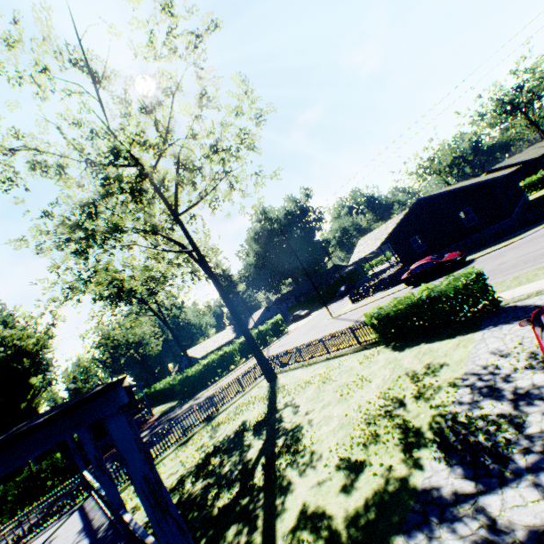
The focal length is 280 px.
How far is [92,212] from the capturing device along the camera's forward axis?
710 inches

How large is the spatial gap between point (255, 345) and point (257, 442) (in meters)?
8.98

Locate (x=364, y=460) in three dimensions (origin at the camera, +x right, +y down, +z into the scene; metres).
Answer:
(2.27, 4.60, 6.86)

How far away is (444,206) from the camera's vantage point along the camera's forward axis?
27.3m

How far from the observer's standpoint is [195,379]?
35524 millimetres

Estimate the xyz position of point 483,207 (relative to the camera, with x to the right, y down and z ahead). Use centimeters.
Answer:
(1880, -570, 2531)

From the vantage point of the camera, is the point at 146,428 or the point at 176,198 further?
the point at 146,428

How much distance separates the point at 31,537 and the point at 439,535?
1651 cm

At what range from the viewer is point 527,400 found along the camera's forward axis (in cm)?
589

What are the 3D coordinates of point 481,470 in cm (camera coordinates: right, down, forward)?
(371, 353, 496)

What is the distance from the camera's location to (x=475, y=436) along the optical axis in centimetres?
572

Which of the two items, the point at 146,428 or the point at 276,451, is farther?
the point at 146,428

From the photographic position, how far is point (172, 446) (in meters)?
17.5

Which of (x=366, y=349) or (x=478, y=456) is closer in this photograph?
(x=478, y=456)

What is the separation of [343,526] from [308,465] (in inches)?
104

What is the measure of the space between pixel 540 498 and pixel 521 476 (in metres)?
0.46

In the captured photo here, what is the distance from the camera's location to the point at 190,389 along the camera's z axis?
114 ft

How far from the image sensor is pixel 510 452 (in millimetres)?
4958

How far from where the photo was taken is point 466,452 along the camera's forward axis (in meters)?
5.48

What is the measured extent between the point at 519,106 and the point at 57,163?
79.8m

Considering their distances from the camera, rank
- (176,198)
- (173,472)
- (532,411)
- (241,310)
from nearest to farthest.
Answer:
(532,411) < (173,472) < (176,198) < (241,310)

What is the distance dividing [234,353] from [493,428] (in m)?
36.9

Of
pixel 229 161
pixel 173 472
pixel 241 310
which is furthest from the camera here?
pixel 241 310
